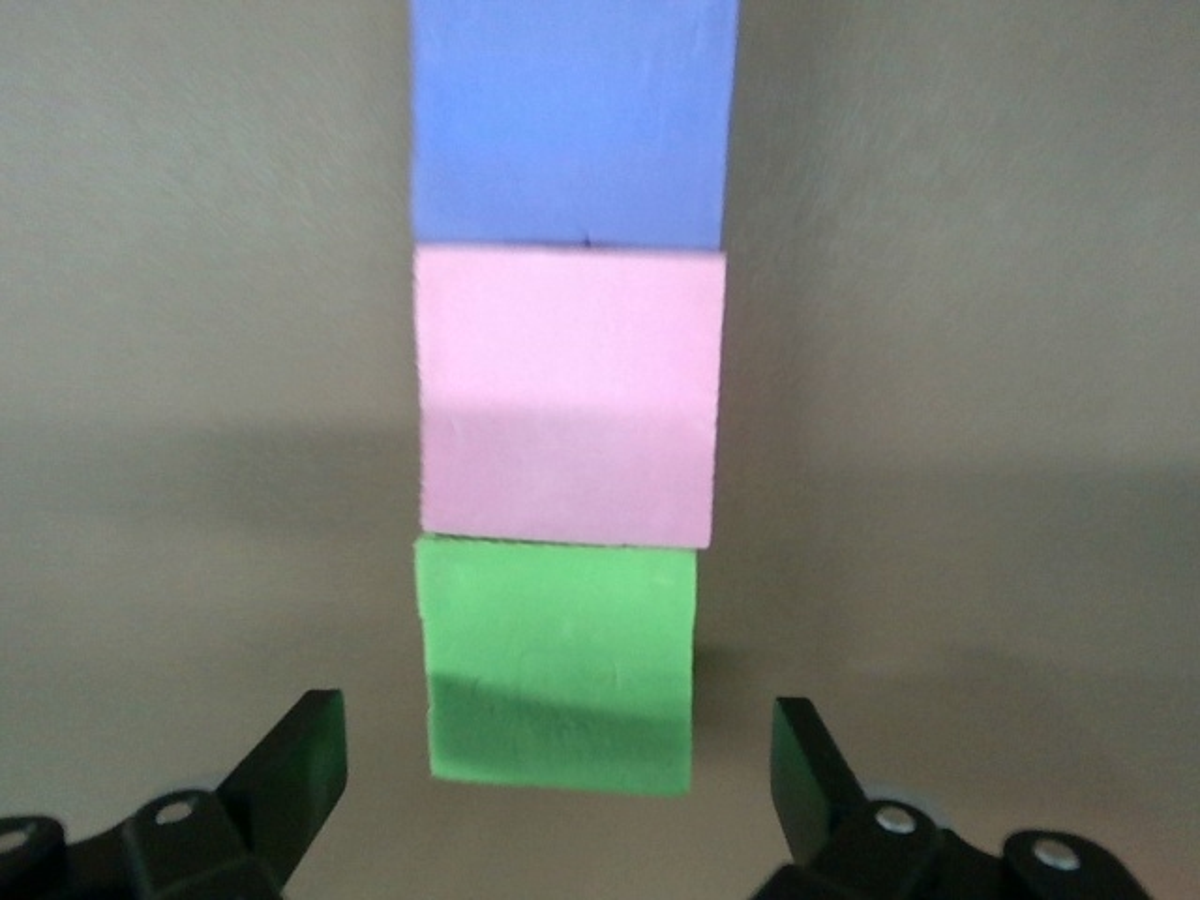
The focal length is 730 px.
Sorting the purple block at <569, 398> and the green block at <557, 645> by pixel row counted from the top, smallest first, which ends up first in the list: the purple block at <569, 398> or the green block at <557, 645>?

the purple block

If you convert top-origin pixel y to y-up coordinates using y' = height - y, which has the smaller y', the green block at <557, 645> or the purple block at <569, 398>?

the green block

